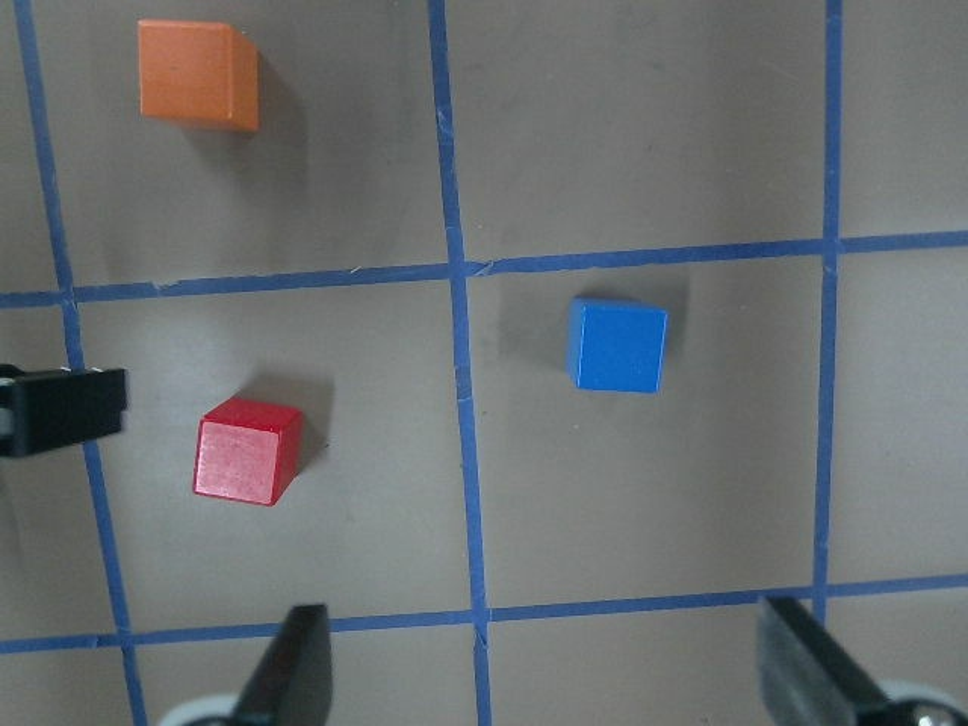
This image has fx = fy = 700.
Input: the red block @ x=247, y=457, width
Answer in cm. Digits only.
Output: 6.1
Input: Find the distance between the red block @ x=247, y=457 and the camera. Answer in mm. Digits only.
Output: 412
